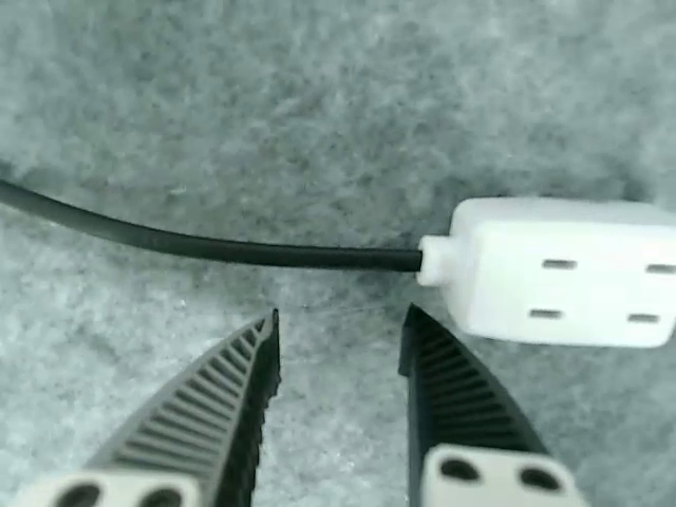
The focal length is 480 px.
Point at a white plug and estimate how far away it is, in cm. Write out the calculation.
Pixel: (562, 271)
Edge pixels: (544, 342), (551, 198)
Size in the image = sqrt((551 - 544)^2 + (342 - 198)^2) = 144 px
Physical size ≈ 3.2 cm
Depth = focal length * physical size / size in the image = 480 * 3.2 / 144 = 10.7 cm
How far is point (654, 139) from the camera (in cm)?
10.9
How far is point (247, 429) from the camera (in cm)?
9.2
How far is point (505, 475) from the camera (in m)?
0.072
